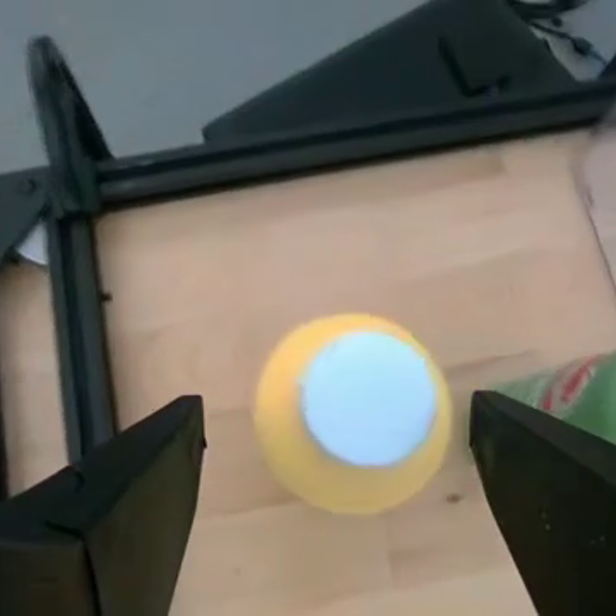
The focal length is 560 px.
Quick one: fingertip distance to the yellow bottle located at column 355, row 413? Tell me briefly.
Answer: It measures 0.7 cm.
